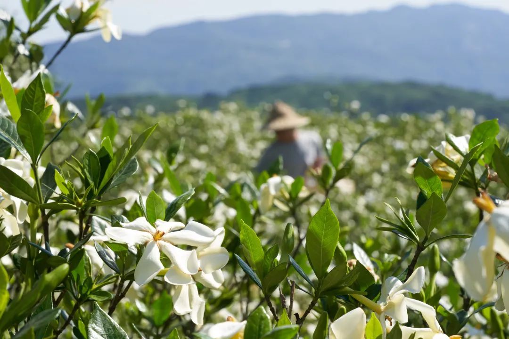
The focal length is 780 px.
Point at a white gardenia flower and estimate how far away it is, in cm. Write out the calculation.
Pixel: (162, 243)
Edge pixels: (106, 234), (209, 243)
Apparent span = sqrt((209 - 106)^2 + (243 - 234)^2) = 103 px
Actual span: about 8.2 cm
Distance = focal length * actual span / apparent span = 780 * 8.2 / 103 = 62.1 cm
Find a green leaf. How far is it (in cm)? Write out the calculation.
Pixel: (322, 240)
Edge pixels: (318, 278), (327, 199)
Apparent span = sqrt((327 - 318)^2 + (278 - 199)^2) = 80 px
Actual span: about 6.4 cm
Distance = focal length * actual span / apparent span = 780 * 6.4 / 80 = 62.4 cm
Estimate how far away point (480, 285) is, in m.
0.523
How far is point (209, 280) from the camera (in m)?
0.649
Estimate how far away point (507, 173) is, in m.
0.665
